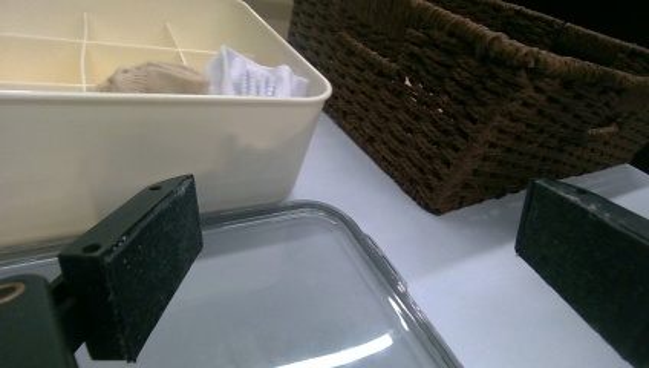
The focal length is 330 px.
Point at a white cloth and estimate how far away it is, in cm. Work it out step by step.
Position in the image: (239, 78)
Edge pixels: (207, 69), (294, 74)
Apparent span = sqrt((294 - 207)^2 + (74 - 69)^2) = 87 px
Actual span ≈ 5.1 cm
Distance = focal length * actual span / apparent span = 330 * 5.1 / 87 = 19.3 cm
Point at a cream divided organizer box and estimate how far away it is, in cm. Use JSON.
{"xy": [94, 144], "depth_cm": 13.0}
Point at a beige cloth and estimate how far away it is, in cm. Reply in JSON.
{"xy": [152, 77], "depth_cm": 14.7}
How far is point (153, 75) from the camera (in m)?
0.148
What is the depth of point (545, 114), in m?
0.222
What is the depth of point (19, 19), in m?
0.237
